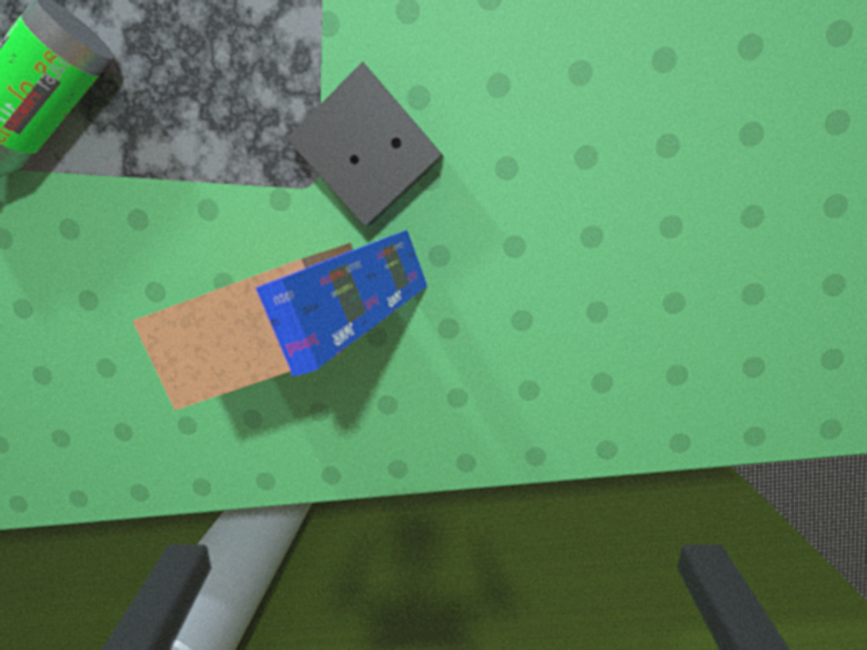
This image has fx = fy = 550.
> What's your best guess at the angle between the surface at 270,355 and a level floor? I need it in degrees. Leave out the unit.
0
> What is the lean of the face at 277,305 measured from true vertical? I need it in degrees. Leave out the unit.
77
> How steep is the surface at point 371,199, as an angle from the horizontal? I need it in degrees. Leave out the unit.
0
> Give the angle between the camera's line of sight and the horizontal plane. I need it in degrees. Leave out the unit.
77
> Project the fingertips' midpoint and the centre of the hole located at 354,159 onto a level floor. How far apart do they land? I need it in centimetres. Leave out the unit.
12.5
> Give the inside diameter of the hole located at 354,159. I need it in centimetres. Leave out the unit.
0.7
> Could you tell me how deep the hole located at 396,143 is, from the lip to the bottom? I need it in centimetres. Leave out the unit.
1.2
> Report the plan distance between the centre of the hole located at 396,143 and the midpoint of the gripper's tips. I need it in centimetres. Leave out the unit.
12.2
